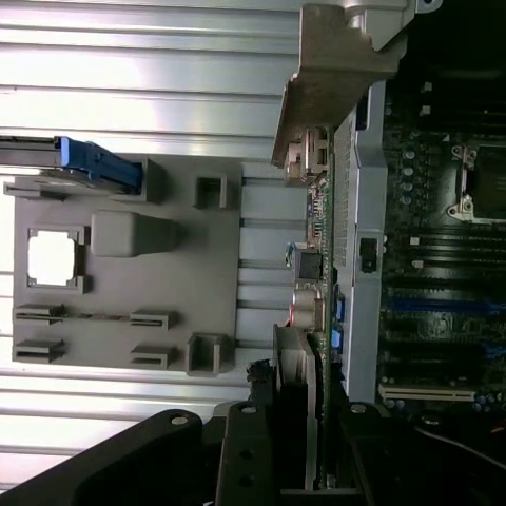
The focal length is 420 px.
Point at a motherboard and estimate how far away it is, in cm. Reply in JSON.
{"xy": [497, 297], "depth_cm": 38.3}
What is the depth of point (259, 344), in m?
0.406
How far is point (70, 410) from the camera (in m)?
0.414
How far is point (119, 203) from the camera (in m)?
0.395
